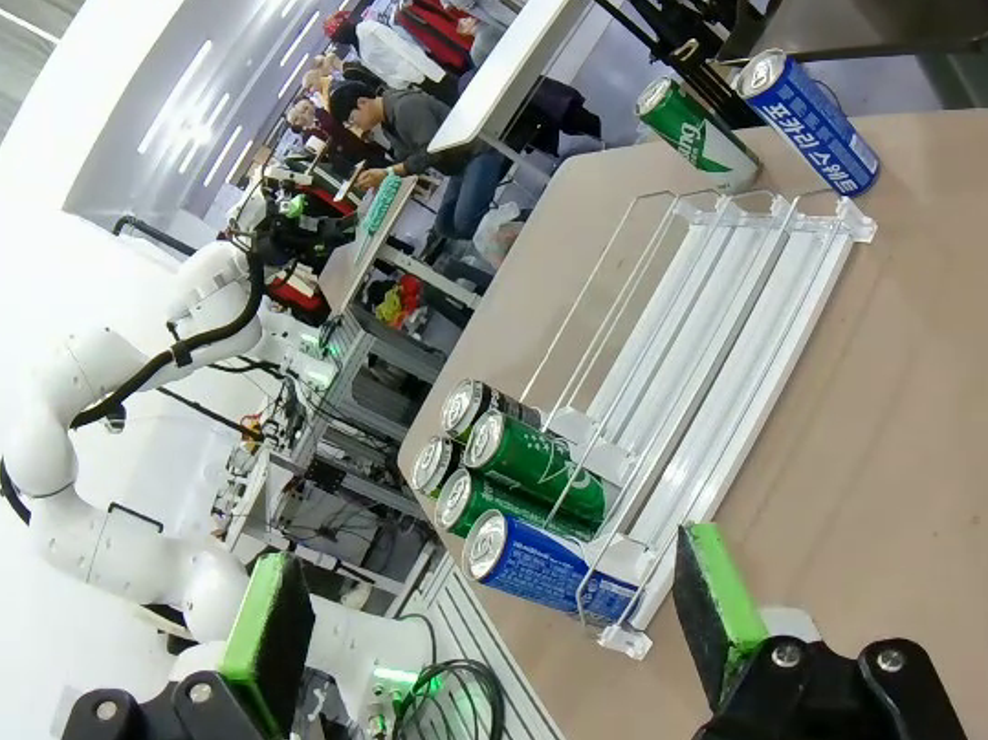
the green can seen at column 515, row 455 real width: 0.046 meters
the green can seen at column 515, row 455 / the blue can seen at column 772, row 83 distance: 0.338 meters
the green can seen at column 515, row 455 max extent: 0.125 meters
